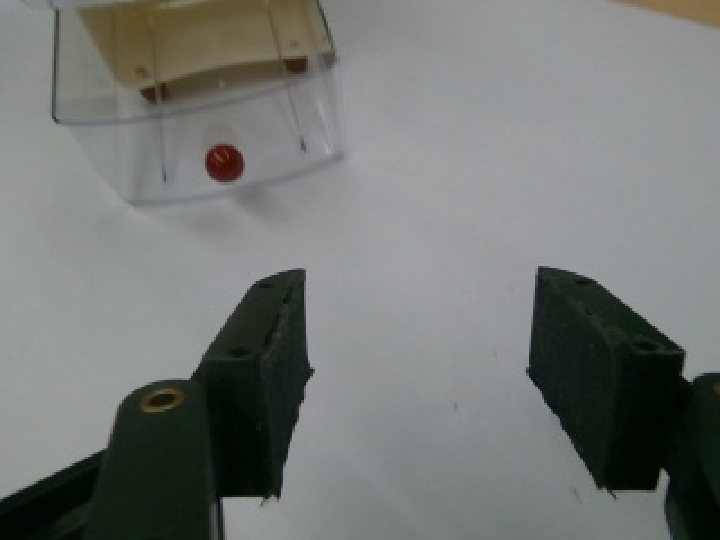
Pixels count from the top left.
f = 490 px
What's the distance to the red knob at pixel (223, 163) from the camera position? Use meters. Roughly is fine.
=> 0.22
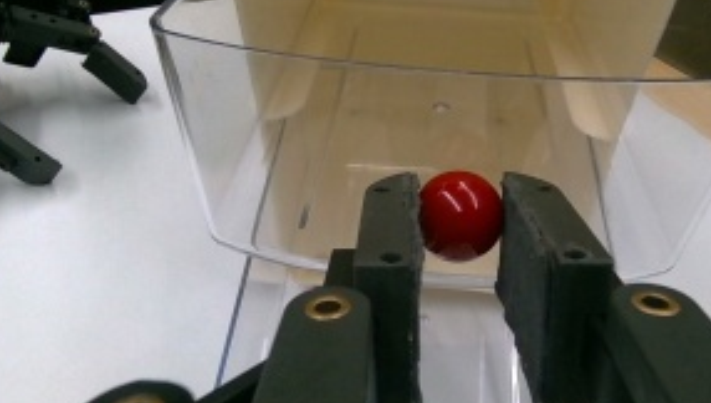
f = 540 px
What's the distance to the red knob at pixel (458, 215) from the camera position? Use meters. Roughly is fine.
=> 0.10
